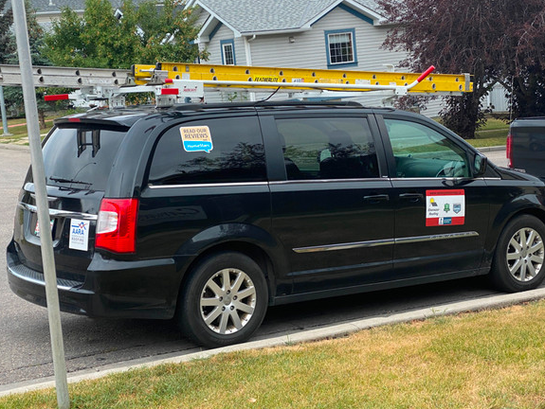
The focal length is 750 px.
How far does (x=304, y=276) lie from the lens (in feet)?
19.0

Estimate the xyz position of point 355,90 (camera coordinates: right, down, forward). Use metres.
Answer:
(0.86, -1.17, 7.64)

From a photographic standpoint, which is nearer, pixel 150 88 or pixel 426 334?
pixel 426 334

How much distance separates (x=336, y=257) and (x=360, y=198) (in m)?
0.52

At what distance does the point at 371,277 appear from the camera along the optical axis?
6116 mm

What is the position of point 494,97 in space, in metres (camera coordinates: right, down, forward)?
(11.92, -5.73, 40.05)

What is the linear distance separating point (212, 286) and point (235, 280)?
186mm

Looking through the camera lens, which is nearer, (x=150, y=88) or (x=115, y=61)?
(x=150, y=88)

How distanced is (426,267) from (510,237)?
0.98m

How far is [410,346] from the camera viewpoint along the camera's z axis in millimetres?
4839

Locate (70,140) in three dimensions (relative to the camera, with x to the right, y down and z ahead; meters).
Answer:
(-1.53, -0.49, 5.65)

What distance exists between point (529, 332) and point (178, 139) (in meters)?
2.76

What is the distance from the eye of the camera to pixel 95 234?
5072mm

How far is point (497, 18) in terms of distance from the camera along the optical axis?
24.3m

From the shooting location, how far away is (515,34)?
23584 millimetres

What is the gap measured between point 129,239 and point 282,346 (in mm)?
1293

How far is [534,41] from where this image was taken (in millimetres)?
23761

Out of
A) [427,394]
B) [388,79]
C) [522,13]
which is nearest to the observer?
[427,394]

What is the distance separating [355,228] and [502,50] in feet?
65.3

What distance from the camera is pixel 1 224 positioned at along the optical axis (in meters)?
11.3

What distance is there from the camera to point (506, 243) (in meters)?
6.80

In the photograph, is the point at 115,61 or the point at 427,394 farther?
the point at 115,61

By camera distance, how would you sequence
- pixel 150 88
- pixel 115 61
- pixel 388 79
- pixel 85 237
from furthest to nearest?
pixel 115 61
pixel 388 79
pixel 150 88
pixel 85 237
